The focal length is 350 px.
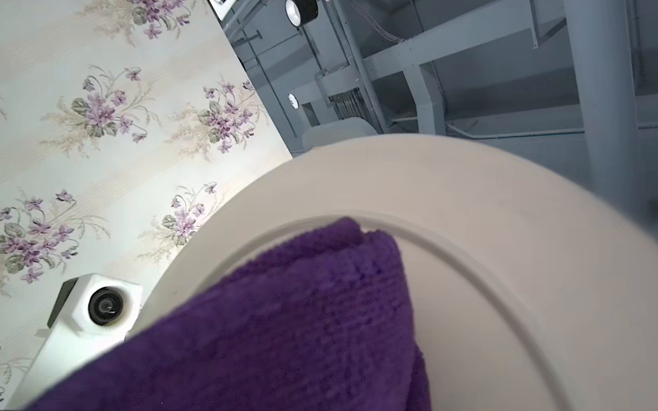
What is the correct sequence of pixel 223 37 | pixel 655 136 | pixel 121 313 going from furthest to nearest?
pixel 655 136
pixel 223 37
pixel 121 313

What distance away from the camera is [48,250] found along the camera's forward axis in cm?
57.8

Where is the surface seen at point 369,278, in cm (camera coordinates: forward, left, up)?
(7.4, -0.9, -1.5)

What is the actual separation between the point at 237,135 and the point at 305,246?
0.673 m

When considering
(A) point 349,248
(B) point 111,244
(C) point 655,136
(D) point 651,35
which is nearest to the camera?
(A) point 349,248

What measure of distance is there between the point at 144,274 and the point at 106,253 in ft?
0.231

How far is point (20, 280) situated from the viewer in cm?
56.4

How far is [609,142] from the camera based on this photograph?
1.351 meters

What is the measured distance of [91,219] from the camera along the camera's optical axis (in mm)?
604

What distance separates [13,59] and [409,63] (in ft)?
7.029

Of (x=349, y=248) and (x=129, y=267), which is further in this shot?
(x=129, y=267)

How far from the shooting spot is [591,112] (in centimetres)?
134.2

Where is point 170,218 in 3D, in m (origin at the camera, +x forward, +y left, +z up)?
(0.663, 0.296, -0.024)

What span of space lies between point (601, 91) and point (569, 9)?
31.3 cm

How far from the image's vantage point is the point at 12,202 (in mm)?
554

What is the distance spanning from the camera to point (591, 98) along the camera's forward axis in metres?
1.315

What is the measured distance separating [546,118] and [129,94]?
229.8 cm

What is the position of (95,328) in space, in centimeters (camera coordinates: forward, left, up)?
(20.8, 13.7, -6.8)

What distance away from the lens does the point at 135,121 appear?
0.626m

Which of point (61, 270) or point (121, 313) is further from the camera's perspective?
point (61, 270)

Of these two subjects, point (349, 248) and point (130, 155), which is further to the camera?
point (130, 155)

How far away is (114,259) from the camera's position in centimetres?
62.4

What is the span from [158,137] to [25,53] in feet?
0.663
